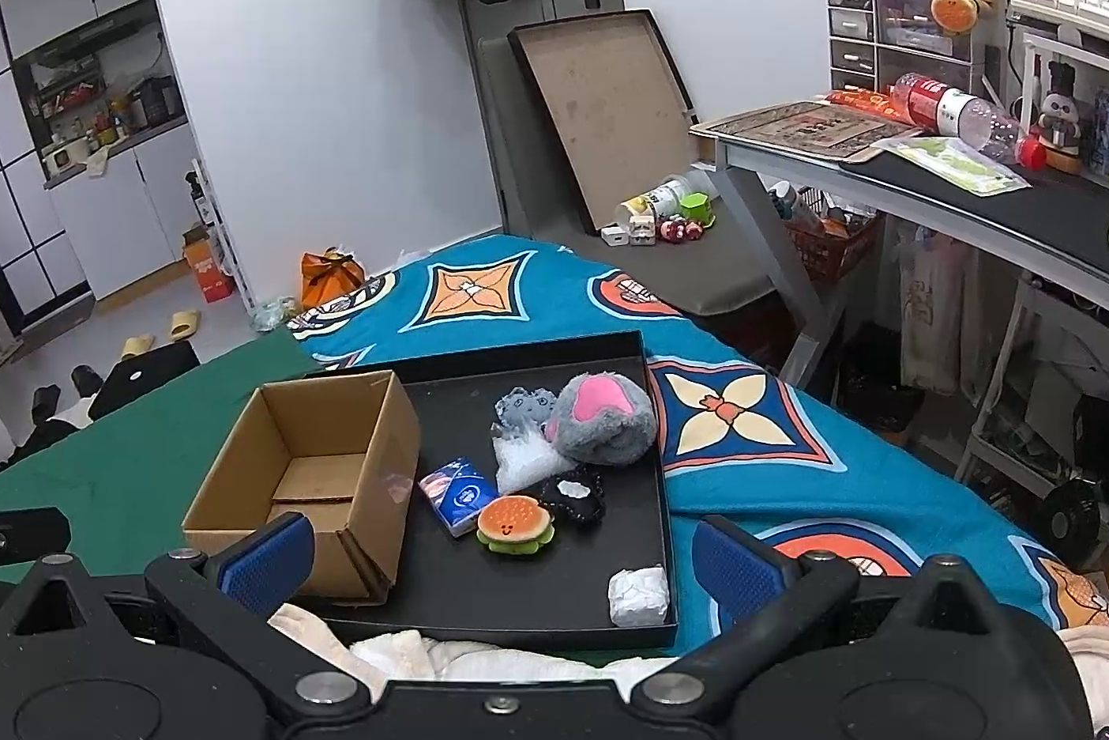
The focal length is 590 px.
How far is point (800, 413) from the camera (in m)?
0.503
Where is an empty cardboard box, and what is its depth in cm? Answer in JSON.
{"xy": [312, 480], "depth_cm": 55.2}
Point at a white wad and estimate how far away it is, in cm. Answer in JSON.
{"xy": [637, 596], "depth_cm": 37.1}
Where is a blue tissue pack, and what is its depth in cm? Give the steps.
Position in the image: (460, 493)
Endpoints: (436, 515), (479, 473)
Size in pixels = √((479 - 436)² + (515 - 473)²) = 60 px
Actual size ≈ 5.2 cm
Distance from the camera = focal length × actual size / size in pixels = 590 × 5.2 / 60 = 51.1 cm
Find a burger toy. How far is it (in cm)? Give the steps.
Position in the image: (515, 523)
Endpoints: (476, 525), (553, 525)
Size in pixels = 553 - 476 = 77 px
Actual size ≈ 6.0 cm
Distance from the camera = focal length × actual size / size in pixels = 590 × 6.0 / 77 = 46.0 cm
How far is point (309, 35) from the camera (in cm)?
143.2
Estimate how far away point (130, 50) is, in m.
2.254
